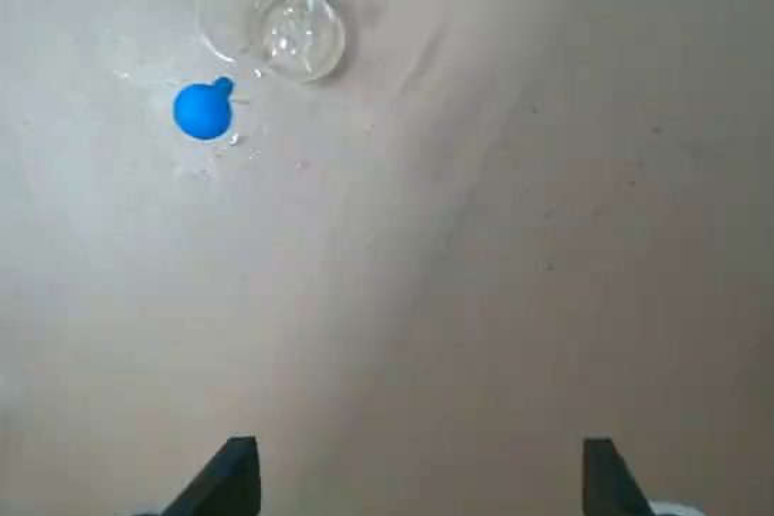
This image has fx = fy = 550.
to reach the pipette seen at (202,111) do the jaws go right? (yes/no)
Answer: no
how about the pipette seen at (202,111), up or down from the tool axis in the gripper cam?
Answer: Go up to aim at the pipette seen at (202,111).
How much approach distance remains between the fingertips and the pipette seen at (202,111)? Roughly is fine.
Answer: Approx. 20 cm.
